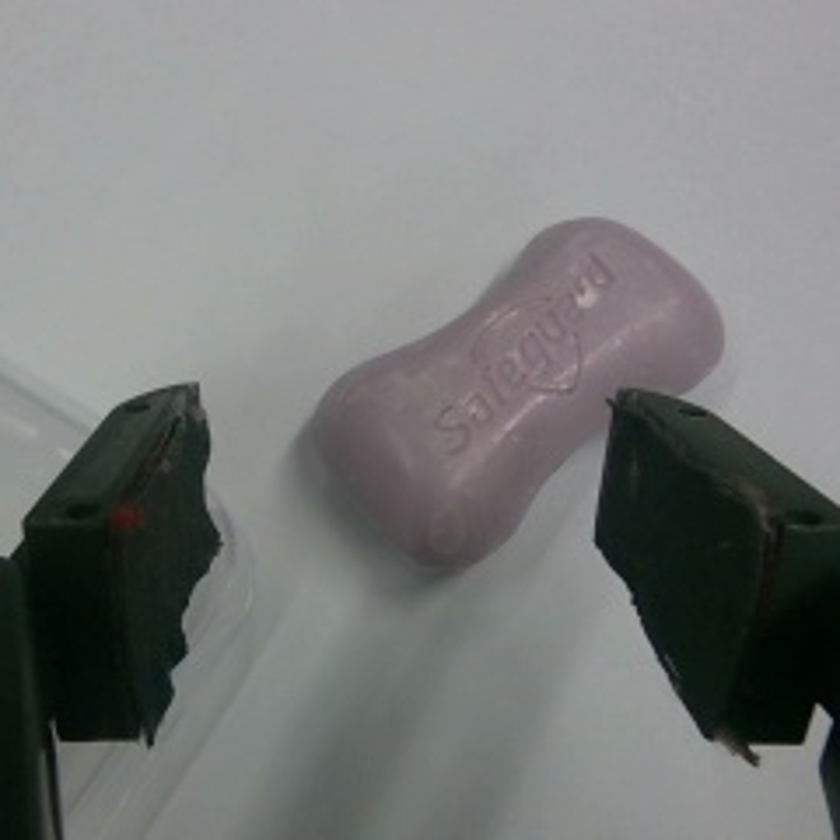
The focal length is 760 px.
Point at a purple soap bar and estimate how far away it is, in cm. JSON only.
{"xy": [453, 421], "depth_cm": 15.2}
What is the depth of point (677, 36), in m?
0.236
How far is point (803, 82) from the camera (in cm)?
22.3
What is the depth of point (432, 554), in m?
0.152
